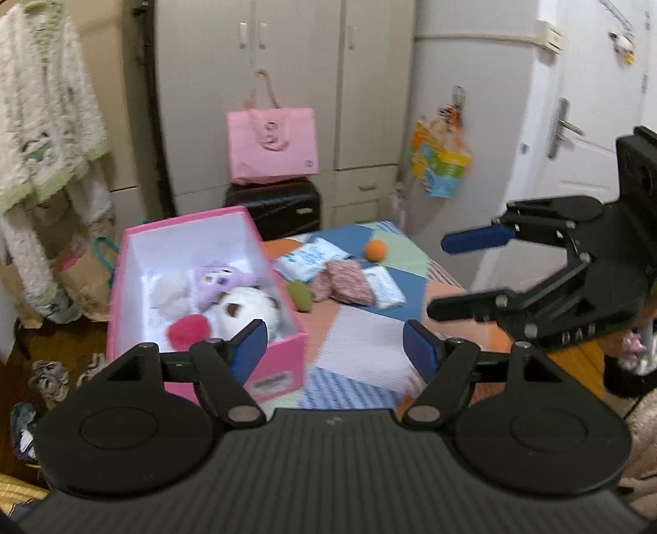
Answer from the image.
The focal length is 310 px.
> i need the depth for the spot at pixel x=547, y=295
12.8 centimeters
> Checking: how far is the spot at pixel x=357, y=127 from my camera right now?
123.6 centimeters
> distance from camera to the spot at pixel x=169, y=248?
45.7 centimeters
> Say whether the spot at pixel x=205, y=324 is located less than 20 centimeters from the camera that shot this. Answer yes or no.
no
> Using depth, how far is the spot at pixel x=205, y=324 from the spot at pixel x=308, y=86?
100.0 centimeters
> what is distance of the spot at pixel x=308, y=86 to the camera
105.0 centimeters
